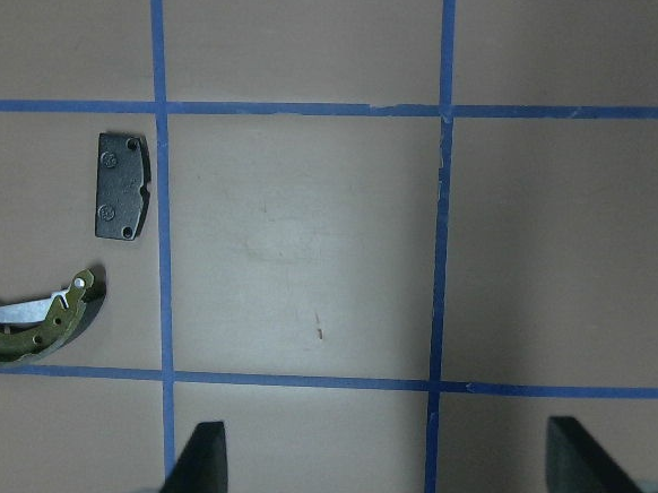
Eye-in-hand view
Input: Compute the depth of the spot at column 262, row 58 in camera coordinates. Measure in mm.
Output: around 428 mm
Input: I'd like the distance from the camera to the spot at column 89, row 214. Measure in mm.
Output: around 463 mm
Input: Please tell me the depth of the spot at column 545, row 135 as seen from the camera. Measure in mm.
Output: around 422 mm
